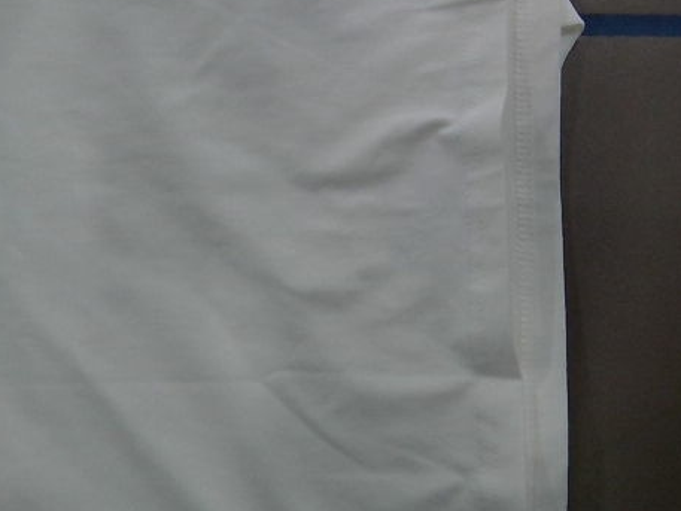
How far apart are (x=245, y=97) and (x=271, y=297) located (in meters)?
0.09

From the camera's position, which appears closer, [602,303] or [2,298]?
[602,303]

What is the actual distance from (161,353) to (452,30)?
19.5 cm

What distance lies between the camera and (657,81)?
0.29 metres

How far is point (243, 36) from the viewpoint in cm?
31.8

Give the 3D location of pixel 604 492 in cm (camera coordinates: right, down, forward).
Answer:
(10.8, 9.7, 28.5)

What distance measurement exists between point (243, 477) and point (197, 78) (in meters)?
0.18

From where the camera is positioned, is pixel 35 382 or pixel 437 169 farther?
pixel 35 382

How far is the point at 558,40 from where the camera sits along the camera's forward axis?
0.965 feet

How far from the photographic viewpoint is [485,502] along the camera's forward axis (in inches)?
11.37

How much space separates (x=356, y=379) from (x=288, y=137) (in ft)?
0.37

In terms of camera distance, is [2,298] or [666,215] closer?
[666,215]

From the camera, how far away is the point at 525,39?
0.30 meters

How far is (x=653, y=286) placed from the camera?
287mm

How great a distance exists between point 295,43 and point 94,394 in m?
0.18

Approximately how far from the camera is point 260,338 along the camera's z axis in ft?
1.01

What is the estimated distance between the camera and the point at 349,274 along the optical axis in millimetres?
304

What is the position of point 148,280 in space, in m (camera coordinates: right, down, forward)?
(-0.088, 0.012, 0.317)

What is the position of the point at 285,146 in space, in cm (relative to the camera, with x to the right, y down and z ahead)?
(-2.5, -5.0, 31.1)

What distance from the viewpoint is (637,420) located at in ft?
0.93

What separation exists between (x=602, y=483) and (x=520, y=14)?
20.1cm
